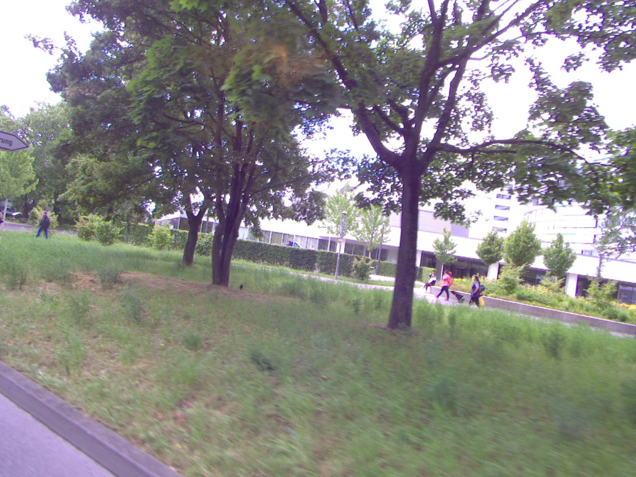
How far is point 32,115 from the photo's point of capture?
38.0m

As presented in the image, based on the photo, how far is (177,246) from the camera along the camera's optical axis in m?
28.4

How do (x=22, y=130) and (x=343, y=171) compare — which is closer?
(x=343, y=171)

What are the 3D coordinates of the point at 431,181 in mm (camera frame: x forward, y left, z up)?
(11686, -3401, 1632)

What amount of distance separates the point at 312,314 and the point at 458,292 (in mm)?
14980

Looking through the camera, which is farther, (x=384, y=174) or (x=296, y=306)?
(x=384, y=174)

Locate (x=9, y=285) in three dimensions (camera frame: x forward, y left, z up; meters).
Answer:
(7.24, 5.53, -0.82)

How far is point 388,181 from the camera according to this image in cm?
1199

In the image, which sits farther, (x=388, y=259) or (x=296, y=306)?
(x=388, y=259)

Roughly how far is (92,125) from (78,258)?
452cm

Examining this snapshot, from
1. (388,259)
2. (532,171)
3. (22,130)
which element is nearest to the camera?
(532,171)

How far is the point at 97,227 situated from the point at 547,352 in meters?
25.1

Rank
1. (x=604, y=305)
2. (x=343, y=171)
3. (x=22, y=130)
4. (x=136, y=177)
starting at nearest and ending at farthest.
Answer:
(x=136, y=177), (x=343, y=171), (x=604, y=305), (x=22, y=130)

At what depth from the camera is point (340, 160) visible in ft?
36.2

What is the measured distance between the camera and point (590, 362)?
752cm

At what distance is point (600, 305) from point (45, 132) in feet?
152

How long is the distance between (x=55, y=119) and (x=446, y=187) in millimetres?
39611

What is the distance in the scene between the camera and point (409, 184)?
24.8 ft

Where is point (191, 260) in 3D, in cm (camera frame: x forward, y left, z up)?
(1621, 514, -88)

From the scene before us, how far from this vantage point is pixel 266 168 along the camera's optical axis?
9.84 m

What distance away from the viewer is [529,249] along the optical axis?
27415 mm

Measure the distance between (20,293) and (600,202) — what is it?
11.7 m

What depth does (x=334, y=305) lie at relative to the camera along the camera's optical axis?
35.3ft
